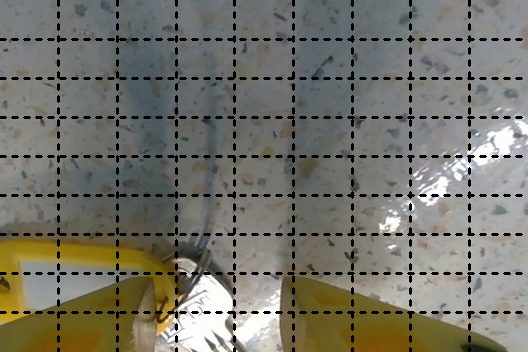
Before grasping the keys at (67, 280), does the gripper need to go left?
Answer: yes
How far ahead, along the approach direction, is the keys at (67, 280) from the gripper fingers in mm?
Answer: 12
